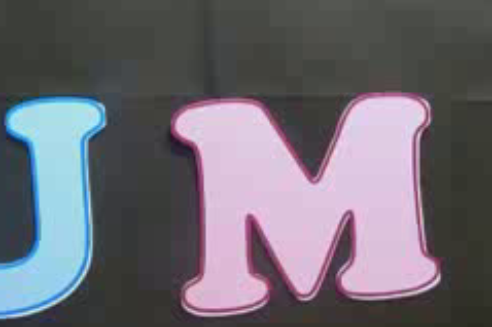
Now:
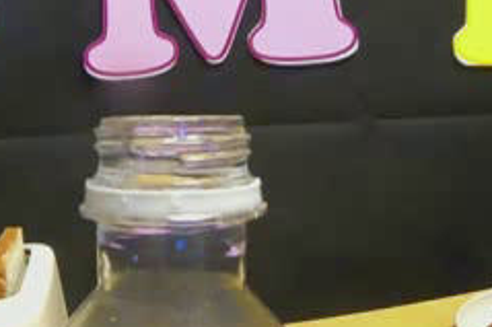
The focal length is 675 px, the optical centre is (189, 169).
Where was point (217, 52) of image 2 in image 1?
[307, 290]
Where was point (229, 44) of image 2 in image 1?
[319, 283]
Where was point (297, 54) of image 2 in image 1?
[382, 289]
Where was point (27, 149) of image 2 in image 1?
out of view
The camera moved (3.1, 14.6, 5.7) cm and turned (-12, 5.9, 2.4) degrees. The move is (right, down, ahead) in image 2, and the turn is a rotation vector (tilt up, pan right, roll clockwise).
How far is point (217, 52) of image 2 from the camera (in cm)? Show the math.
Match in image 1: (307, 290)
Lens distortion: too large to triangulate
Depth by eye ~ 77.0 cm
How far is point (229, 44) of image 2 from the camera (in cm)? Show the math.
Match in image 1: (319, 283)
Lens distortion: too large to triangulate
Depth by eye ~ 77.4 cm
